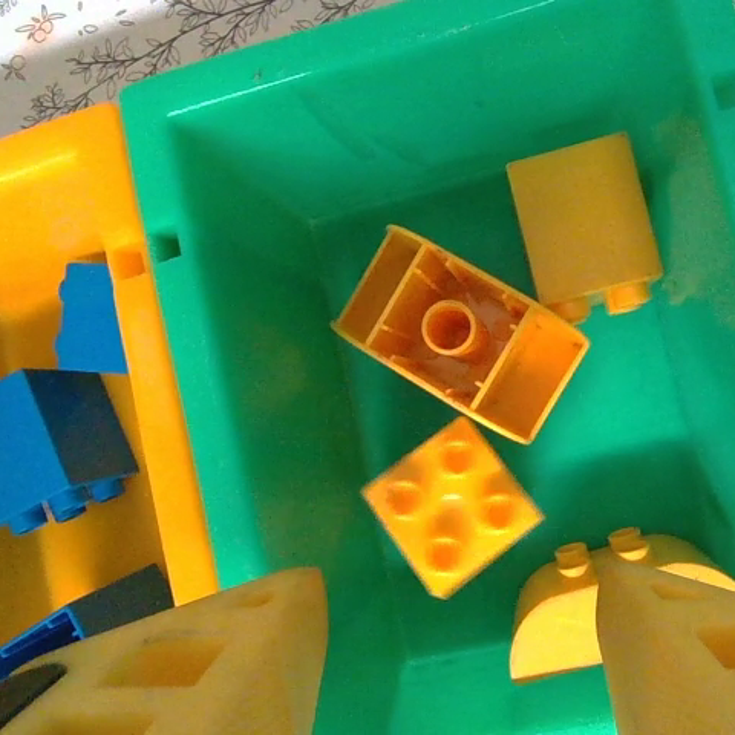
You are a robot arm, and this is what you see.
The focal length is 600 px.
In the real world, how wide is the square brick at pixel 450,529?
a) 0.003 m
b) 0.015 m
c) 0.032 m
d) 0.007 m
Answer: c)
Grasp planning: width of the smooth brick at pixel 581,215?
a) 0.031 m
b) 0.057 m
c) 0.017 m
Answer: a)
From this vantage point, how far off is the orange bin at pixel 37,199?
a) 0.346 m
b) 0.138 m
c) 0.218 m
d) 0.548 m
Answer: b)
distance from camera to the upturned hollow brick at pixel 463,329?
a) 0.153 m
b) 0.302 m
c) 0.077 m
d) 0.596 m
Answer: a)
Along the viewing direction, how far away is the rounded brick at pixel 565,620?
a) 0.073 m
b) 0.036 m
c) 0.017 m
d) 0.150 m
Answer: d)
